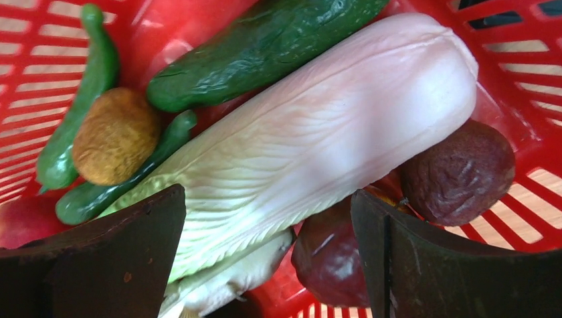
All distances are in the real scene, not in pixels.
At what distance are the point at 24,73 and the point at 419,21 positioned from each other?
20.6 cm

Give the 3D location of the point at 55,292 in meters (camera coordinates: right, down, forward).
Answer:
(-0.051, 0.030, 0.064)

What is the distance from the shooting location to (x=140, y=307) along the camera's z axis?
0.335 feet

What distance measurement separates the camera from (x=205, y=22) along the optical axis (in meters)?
0.18

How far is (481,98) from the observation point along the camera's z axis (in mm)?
171

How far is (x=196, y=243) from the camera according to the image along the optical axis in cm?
15.8

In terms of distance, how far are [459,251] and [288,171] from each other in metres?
0.09

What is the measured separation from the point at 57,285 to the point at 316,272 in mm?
132

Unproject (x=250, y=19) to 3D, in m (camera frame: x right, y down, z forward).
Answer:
(-0.015, -0.070, 0.143)

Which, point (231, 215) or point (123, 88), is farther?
point (123, 88)

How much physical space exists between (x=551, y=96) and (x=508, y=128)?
1.38 inches

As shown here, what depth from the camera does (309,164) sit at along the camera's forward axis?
14.3 cm

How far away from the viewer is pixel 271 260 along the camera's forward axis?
19.5 centimetres

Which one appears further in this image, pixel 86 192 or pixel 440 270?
pixel 86 192

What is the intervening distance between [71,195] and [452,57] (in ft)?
0.83

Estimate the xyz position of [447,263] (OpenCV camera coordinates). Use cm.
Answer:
(3.6, 2.3, 6.2)

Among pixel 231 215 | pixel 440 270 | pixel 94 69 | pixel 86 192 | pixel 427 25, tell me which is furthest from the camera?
pixel 86 192

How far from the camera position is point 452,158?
14.5cm

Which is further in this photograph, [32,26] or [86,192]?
[86,192]

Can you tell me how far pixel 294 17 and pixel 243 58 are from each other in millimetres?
32

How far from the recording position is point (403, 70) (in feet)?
0.42

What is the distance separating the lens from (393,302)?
9.2 centimetres

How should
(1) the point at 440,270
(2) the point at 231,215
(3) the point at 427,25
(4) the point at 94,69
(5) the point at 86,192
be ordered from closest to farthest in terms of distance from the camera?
(1) the point at 440,270
(3) the point at 427,25
(2) the point at 231,215
(4) the point at 94,69
(5) the point at 86,192
